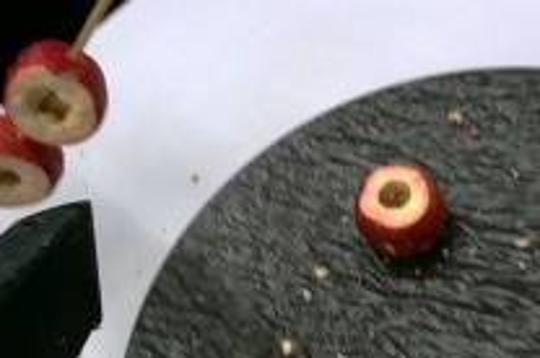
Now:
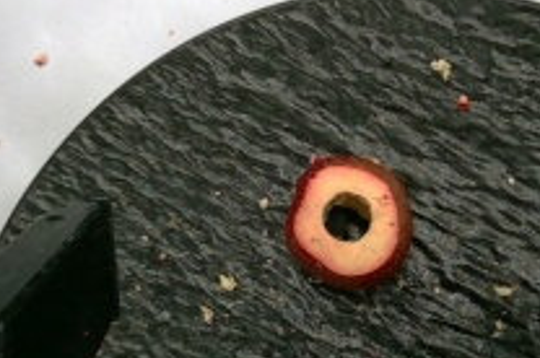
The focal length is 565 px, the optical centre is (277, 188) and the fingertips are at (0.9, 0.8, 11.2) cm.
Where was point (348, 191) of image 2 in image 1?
[395, 178]
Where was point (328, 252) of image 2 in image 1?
[381, 216]
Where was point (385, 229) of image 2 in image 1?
[420, 196]
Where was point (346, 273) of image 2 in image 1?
[393, 227]
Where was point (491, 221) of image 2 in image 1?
[510, 219]
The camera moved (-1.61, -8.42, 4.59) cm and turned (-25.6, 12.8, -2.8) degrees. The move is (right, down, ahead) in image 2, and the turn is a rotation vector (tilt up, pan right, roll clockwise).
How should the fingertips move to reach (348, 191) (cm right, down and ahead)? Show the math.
Same point in image 1: (395, 178)
Lens distortion: small
Corrected for the turn = (395, 178) rotated by (25.6, -12.8, 2.8) degrees = (278, -89)
Parallax in y = -89 − 191 = -280 px
Pixels from centre = -89 − 188 = -277 px
Depth = (focal length × move down − pixels from centre × move ahead) / parallax = (565 × (-8.42) − (-277) × 4.59) / (-280) = (-4757.3 − (-1271.43)) / (-280) = -3485.87 / (-280) = 12.4 cm
Right of the camera = (x − centre x) × depth / focal length = (348 − 277) × 12.4 / 565 = 1.6 cm
Down from the camera = (y − centre y) × depth / focal length = (191 − 188) × 12.4 / 565 = 0.1 cm
Offset = (right, down, depth) − fingertips = (1.6, 0.1, 12.4) − (0.9, 0.8, 11.2) = (0.7, -0.7, 1.2) cm
Would the fingertips close on that exact spot? maybe
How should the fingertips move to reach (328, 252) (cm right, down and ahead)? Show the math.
Same point in image 1: (381, 216)
Lens distortion: small
Corrected for the turn = (381, 216) rotated by (25.6, -12.8, 2.8) degrees = (260, -46)
Parallax in y = -46 − 252 = -298 px
Pixels from centre = -46 − 188 = -234 px
Depth = (focal length × move down − pixels from centre × move ahead) / parallax = (565 × (-8.42) − (-234) × 4.59) / (-298) = (-4757.3 − (-1074.06)) / (-298) = -3683.24 / (-298) = 12.4 cm
Right of the camera = (x − centre x) × depth / focal length = (328 − 277) × 12.4 / 565 = 1.1 cm
Down from the camera = (y − centre y) × depth / focal length = (252 − 188) × 12.4 / 565 = 1.4 cm
Offset = (right, down, depth) − fingertips = (1.1, 1.4, 12.4) − (0.9, 0.8, 11.2) = (0.2, 0.6, 1.2) cm
Would the fingertips close on that exact spot? maybe
